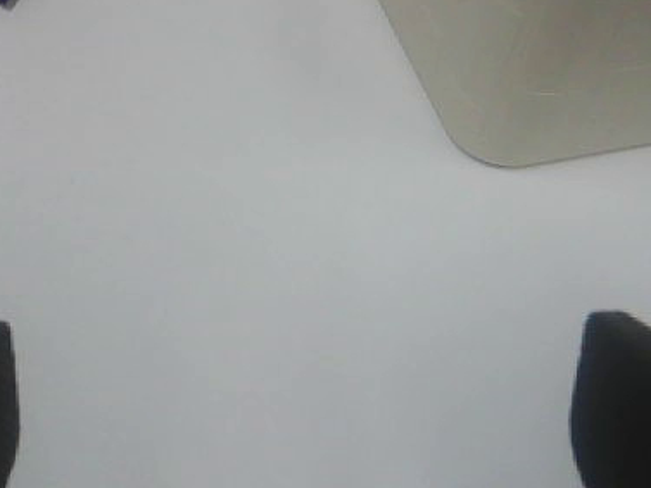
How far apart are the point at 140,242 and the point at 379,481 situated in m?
0.155

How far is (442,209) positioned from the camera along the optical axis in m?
0.439

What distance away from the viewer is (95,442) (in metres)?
0.362

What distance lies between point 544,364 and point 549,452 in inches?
1.55

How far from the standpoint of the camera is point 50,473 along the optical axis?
13.93 inches

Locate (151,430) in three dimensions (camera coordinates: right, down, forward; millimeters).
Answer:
(-72, 77, 367)

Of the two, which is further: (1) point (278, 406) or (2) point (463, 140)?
(2) point (463, 140)

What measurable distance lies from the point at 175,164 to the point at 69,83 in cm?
8.2

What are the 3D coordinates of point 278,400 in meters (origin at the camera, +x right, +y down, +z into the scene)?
(-0.020, 0.067, 0.378)

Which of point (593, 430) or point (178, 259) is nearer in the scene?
point (593, 430)

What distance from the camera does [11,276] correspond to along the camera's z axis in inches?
15.71

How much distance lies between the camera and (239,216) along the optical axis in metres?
0.427

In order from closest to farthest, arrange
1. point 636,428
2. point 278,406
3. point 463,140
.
point 636,428 < point 278,406 < point 463,140

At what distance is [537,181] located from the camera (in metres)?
0.454

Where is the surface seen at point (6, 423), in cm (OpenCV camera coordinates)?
(-4.2, 2.4, 11.6)

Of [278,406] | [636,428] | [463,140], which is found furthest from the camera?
[463,140]

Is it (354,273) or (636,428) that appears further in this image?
(354,273)

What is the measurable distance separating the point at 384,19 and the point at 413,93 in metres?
0.061

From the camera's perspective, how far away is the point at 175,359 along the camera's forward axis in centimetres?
38.4

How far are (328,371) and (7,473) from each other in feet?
0.903

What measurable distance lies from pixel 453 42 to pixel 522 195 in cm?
8.7

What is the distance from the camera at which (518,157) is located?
0.448 meters

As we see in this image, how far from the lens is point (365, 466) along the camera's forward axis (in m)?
0.366
